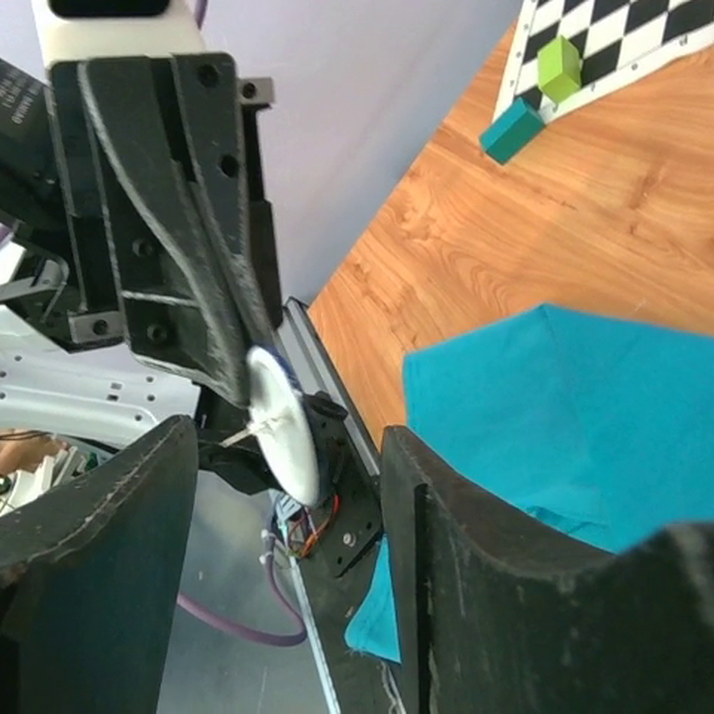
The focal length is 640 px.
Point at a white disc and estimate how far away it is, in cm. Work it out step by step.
Location: (277, 412)
Edge pixels: (258, 347), (302, 503)
Span in the image = √((302 − 258)² + (503 − 347)²) = 162 px
Physical span ≈ 4.2 cm
Distance = focal length × physical span ÷ span in the image = 640 × 4.2 ÷ 162 = 16.6 cm
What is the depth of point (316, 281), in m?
0.833
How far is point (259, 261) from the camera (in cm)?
23.8
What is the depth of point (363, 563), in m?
0.503
